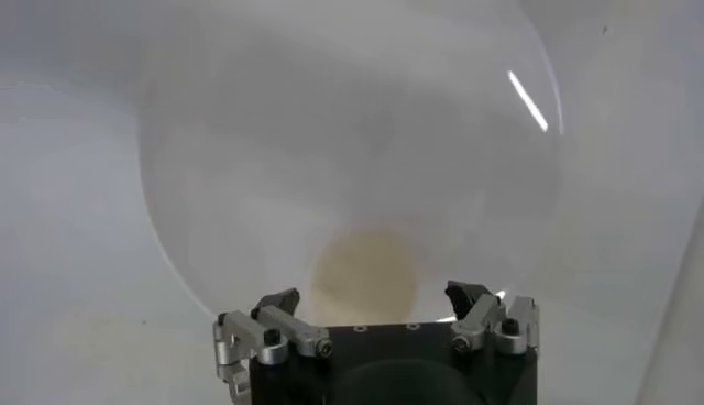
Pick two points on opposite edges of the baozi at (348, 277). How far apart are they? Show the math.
Physical size ≈ 8.4 cm
Opposite edges: (312, 278), (415, 276)
Size in pixels = √((415 − 312)² + (278 − 276)²) = 103 px
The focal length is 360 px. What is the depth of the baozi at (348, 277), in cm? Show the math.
Depth = focal length × physical size / size in pixels = 360 × 8.4 / 103 = 29.4 cm
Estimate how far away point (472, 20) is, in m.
0.274
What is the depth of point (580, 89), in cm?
31.4
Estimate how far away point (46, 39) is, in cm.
24.1
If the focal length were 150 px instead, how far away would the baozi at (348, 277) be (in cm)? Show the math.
Depth = focal length × physical size / size in pixels = 150 × 8.4 / 103 = 12.2 cm
